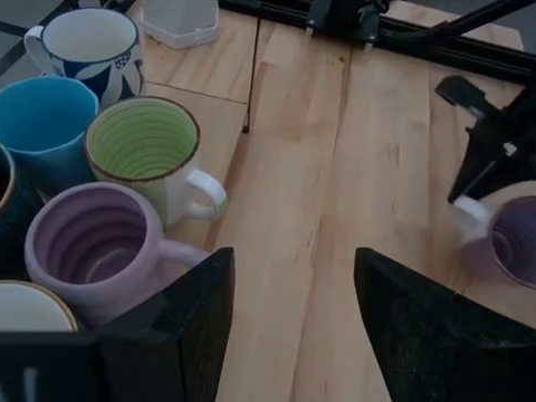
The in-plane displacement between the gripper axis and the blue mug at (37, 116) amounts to 0.216 meters to the left and 0.020 meters up.
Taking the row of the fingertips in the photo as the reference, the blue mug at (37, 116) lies above it.
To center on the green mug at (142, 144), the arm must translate left.
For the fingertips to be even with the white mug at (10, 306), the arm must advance 0.066 meters.
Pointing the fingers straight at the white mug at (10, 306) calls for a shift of 0.149 meters to the left and 0.063 meters down.
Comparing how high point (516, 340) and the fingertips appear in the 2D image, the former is lower.
